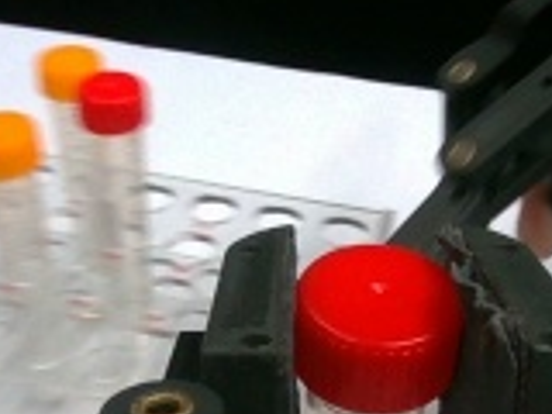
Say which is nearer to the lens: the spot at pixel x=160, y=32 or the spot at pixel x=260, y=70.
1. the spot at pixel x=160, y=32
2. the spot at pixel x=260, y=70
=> 2
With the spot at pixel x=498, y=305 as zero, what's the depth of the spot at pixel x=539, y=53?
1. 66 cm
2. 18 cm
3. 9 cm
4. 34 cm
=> 3
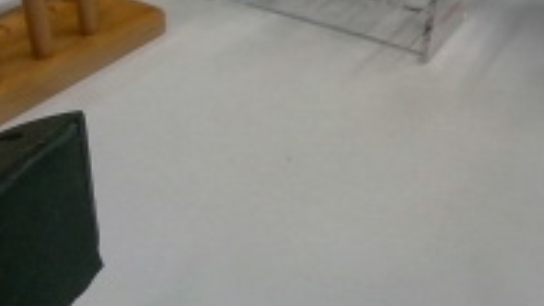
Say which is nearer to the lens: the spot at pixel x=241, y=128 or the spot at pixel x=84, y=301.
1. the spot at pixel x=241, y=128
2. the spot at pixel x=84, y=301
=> 2
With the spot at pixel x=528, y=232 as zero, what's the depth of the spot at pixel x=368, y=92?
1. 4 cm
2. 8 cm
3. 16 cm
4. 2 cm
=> 2
